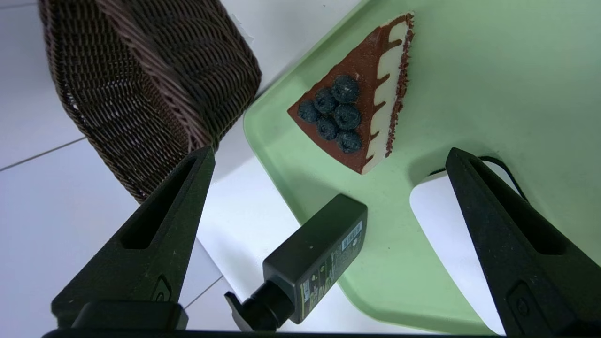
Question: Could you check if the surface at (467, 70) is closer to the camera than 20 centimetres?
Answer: yes

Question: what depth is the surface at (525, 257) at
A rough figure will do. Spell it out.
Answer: seven centimetres

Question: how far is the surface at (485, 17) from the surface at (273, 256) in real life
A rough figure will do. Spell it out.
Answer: twenty centimetres

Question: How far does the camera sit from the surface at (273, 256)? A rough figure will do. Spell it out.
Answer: twenty-three centimetres

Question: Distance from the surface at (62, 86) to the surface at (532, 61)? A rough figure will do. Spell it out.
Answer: forty-seven centimetres

